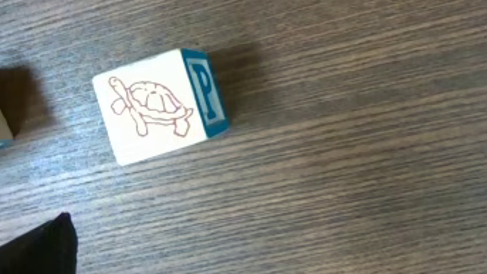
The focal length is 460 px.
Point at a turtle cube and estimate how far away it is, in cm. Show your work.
Position in the image: (156, 105)
Edges: (104, 121), (217, 86)
Size in the image = √((217 − 104)² + (121 − 86)²) = 118 px
Real size ≈ 3.8 cm
Depth = focal length × real size / size in the image = 460 × 3.8 / 118 = 14.8 cm
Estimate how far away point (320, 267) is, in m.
0.168
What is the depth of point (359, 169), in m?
0.166
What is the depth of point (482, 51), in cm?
16.2
